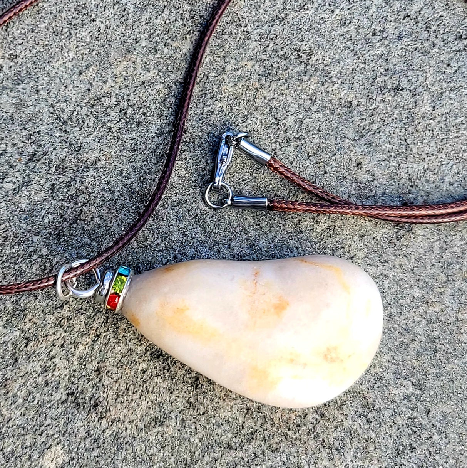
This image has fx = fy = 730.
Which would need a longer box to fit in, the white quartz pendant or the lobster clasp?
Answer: Probably the white quartz pendant.
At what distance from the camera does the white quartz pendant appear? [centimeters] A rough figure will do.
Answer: 13 centimetres, roughly.
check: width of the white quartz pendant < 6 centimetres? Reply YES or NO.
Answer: YES
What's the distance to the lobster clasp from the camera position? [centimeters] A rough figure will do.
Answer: Approximately 15 centimetres.
